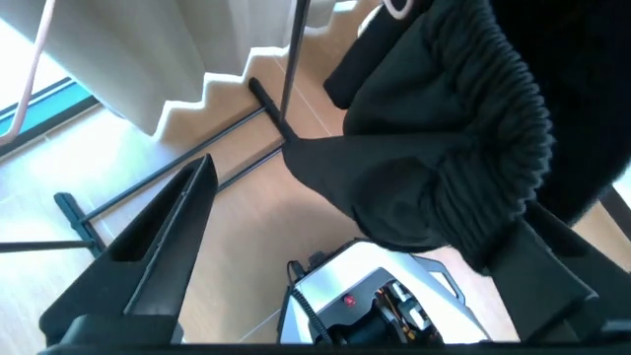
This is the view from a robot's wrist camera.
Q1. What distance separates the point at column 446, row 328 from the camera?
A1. The depth is 37.4 in.

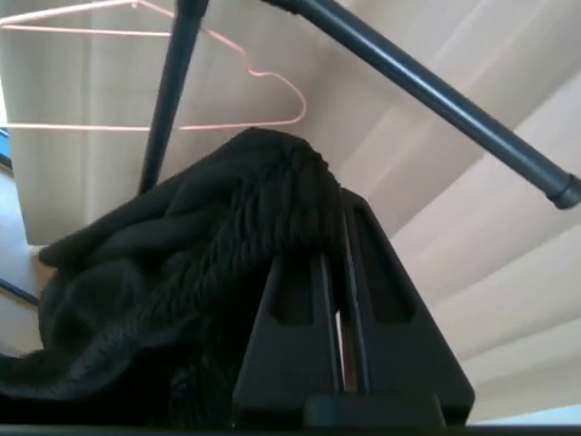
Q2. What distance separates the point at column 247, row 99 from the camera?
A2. The depth is 24.3 in.

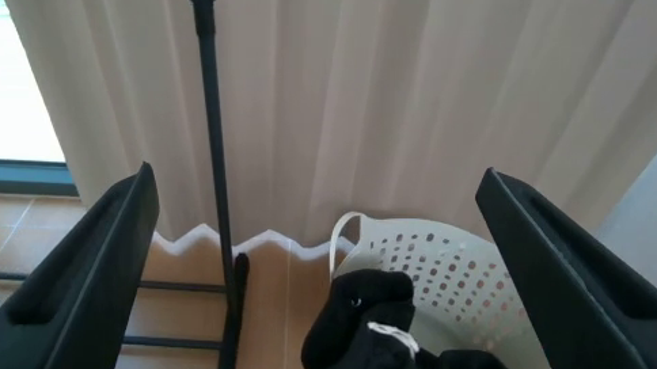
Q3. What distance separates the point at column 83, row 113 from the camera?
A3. The depth is 38.1 in.

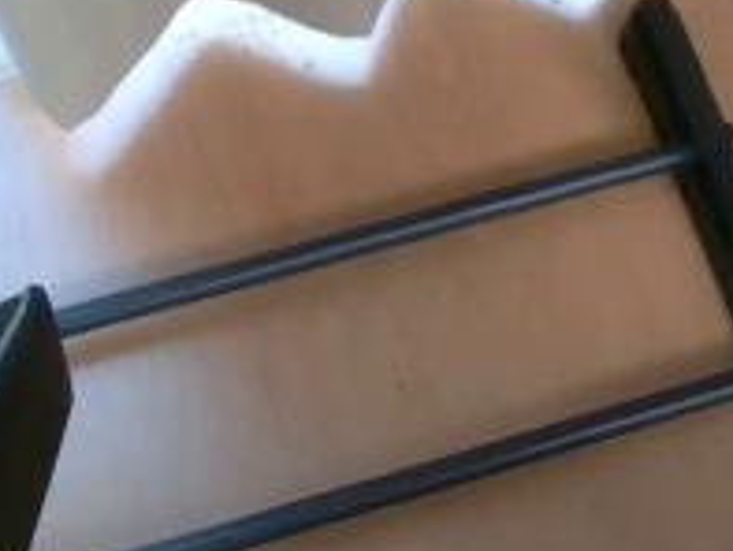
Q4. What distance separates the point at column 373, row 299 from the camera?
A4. The depth is 32.5 in.

